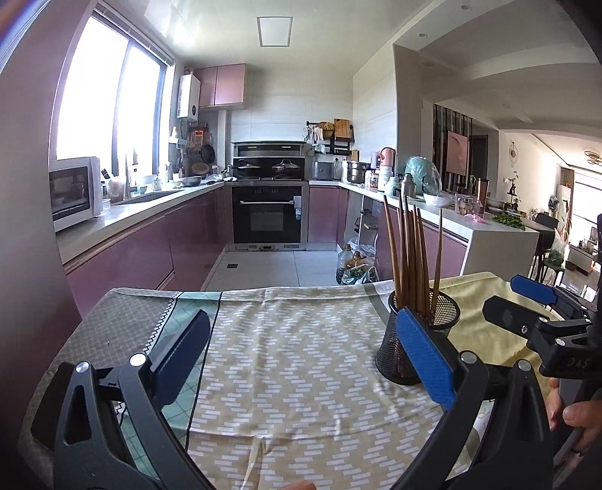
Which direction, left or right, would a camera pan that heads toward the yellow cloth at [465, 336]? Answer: Right
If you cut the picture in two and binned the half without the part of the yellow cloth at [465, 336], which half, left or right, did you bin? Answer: Left
